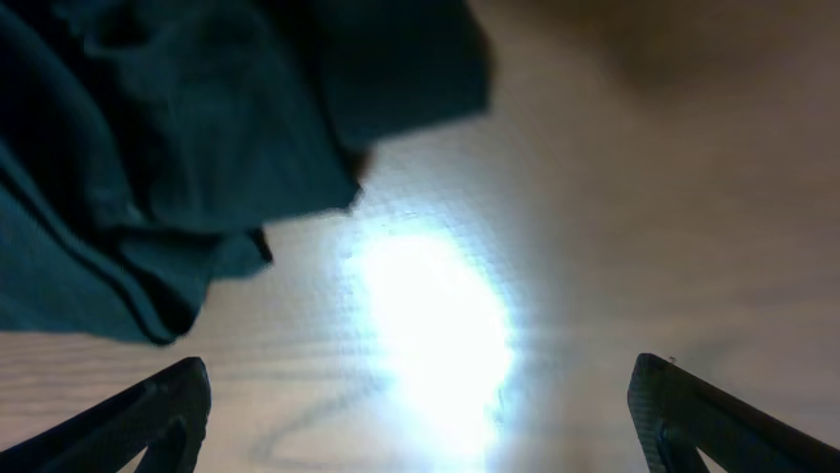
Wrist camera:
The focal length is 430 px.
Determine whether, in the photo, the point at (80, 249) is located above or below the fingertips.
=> Above
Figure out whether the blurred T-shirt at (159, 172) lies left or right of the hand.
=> Left
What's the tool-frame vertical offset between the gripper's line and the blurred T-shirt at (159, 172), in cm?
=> Up 3 cm
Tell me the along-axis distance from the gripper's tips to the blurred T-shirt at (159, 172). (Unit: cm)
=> ~8 cm
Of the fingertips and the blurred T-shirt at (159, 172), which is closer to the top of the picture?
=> The blurred T-shirt at (159, 172)
